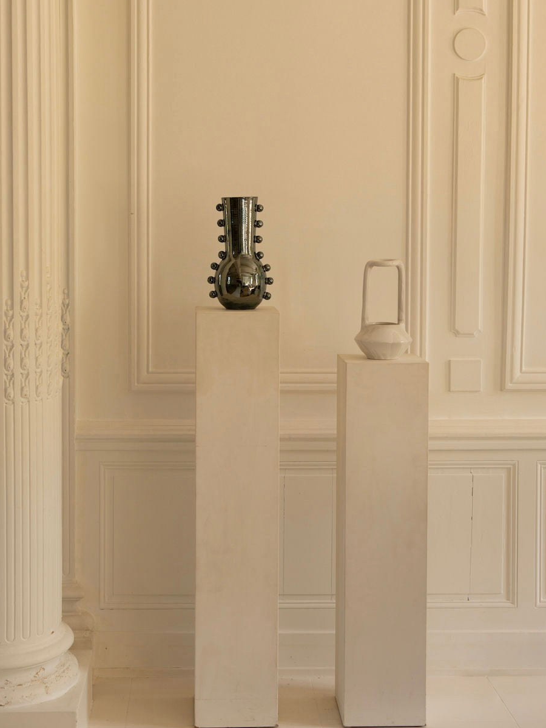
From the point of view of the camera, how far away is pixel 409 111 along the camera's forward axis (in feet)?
10.2

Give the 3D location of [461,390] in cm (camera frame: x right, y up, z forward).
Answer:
(69, -10, 322)

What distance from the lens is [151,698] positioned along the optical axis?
119 inches

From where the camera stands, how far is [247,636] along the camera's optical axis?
9.22ft

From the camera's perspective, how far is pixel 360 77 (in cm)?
309

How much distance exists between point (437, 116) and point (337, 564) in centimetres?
161

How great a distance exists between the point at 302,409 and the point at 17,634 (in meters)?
1.22

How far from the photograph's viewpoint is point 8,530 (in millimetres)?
2608

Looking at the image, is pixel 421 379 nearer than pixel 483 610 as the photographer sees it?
Yes

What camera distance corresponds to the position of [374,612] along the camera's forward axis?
281 cm

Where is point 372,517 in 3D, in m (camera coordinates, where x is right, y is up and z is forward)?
(0.31, -0.49, 2.79)

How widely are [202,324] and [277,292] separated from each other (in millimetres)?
532

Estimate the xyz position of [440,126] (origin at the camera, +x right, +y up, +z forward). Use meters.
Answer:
(0.60, 0.85, 3.13)

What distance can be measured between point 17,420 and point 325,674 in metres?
1.48

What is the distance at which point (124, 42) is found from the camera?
9.98ft

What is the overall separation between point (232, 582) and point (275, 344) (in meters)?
0.77

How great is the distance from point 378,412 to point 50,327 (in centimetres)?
105

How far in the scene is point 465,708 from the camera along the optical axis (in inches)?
117

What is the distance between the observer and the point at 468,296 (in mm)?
3189
